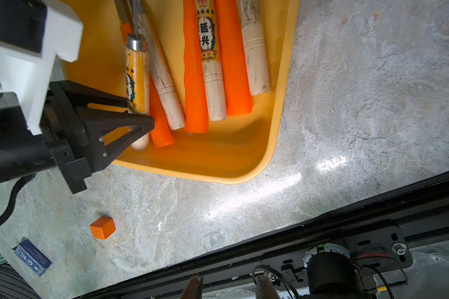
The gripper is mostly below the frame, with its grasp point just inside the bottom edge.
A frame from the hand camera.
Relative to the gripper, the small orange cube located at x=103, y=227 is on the left.
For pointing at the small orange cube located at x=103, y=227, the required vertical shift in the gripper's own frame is down.
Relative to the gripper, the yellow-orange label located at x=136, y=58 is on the left.
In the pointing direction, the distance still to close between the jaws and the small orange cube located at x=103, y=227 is 0.239 metres.
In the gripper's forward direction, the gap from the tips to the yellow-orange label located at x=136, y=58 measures 0.173 metres.
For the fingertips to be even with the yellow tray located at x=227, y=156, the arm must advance 0.180 metres.
